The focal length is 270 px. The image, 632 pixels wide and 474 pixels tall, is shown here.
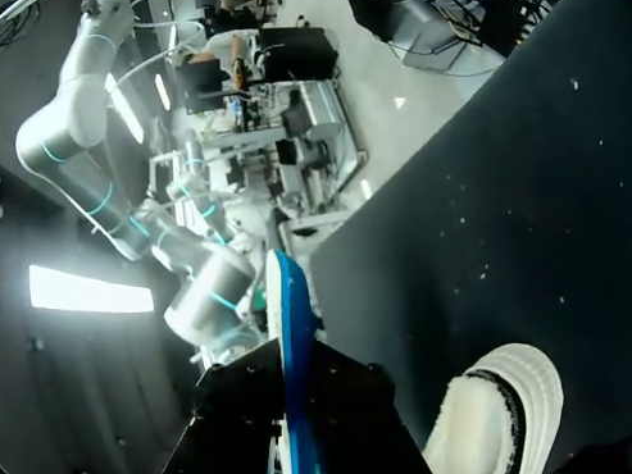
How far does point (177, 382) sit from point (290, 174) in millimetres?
4490

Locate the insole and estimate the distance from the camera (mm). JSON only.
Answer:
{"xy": [294, 354], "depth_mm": 90}

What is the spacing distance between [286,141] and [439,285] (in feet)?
7.65

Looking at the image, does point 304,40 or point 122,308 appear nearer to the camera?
point 304,40

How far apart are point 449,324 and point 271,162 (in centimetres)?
391.0

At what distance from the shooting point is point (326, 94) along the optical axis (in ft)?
6.01

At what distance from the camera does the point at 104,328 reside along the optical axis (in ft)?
8.74

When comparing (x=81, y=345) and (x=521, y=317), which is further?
(x=81, y=345)

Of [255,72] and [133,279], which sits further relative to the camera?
[133,279]

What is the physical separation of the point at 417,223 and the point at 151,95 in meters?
6.12

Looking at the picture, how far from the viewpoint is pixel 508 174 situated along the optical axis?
129mm

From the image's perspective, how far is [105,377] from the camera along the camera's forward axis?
2336 millimetres

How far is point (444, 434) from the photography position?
5.26 inches

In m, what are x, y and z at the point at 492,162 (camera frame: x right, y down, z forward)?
(0.111, -0.047, 0.138)

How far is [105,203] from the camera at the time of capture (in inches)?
17.35

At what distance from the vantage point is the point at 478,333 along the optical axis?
0.559 ft

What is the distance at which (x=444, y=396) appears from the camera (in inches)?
8.37

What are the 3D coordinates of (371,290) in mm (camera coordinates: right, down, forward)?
(76, 72, 361)
